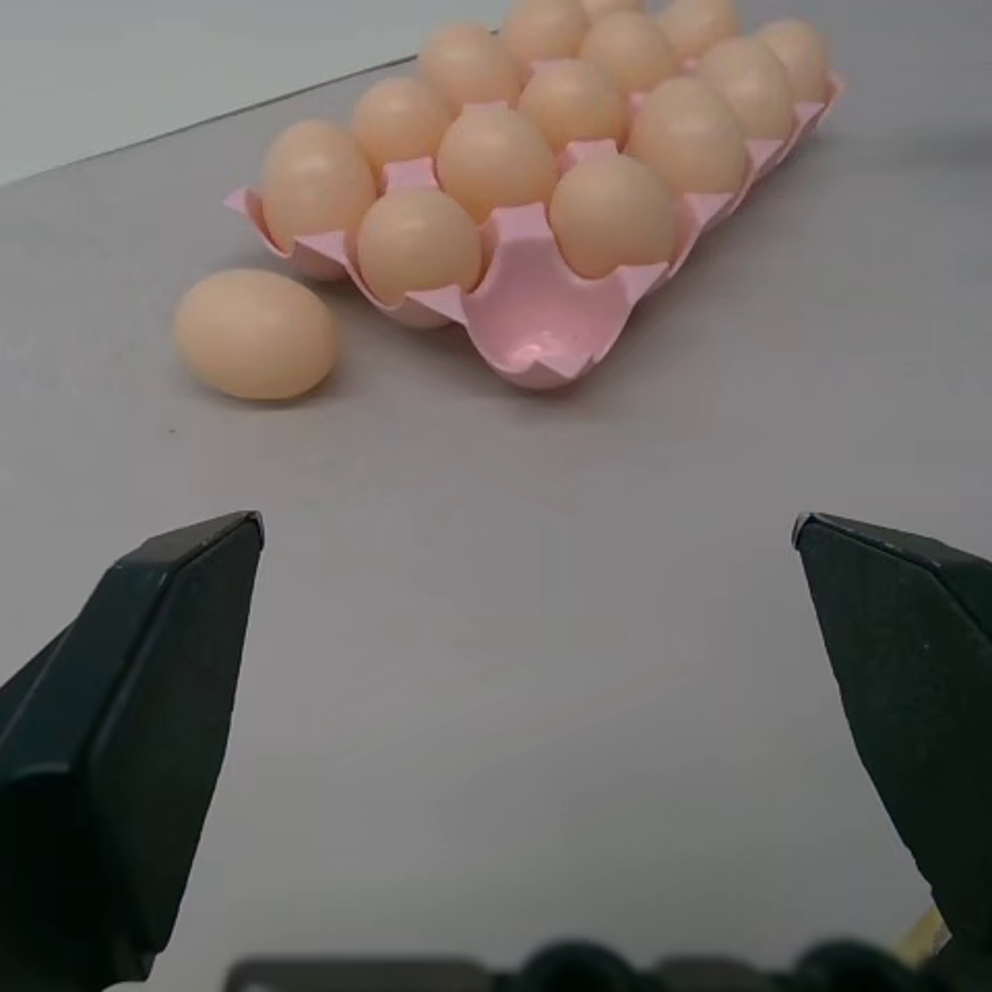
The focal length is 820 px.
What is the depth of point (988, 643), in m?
0.068
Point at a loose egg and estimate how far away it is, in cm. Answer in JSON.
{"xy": [257, 335], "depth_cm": 22.6}
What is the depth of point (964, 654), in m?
0.071
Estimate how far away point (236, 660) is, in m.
0.092
